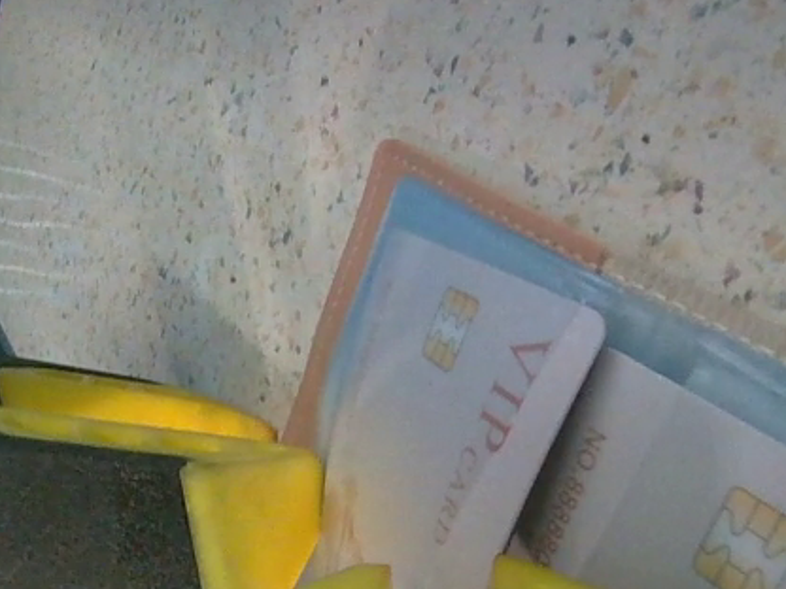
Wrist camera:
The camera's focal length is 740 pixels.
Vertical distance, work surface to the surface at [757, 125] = 0.000 m
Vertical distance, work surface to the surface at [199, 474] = 0.038 m
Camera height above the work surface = 0.088 m
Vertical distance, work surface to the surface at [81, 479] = 0.054 m
